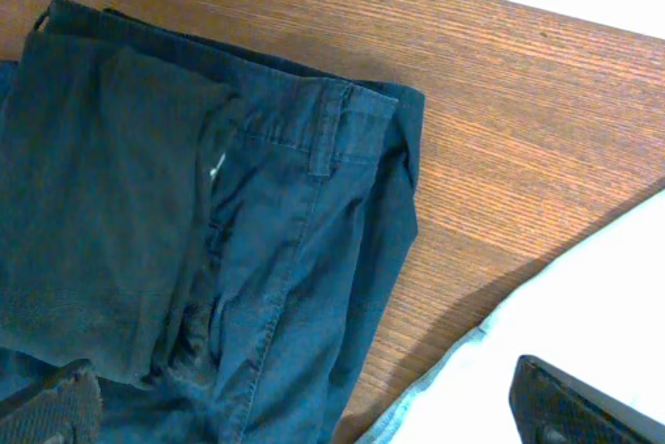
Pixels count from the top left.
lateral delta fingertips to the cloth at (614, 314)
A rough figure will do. right: 17cm
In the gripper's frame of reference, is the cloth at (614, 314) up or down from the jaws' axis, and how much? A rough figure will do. down: 8cm
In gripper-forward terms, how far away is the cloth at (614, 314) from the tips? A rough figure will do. around 12cm
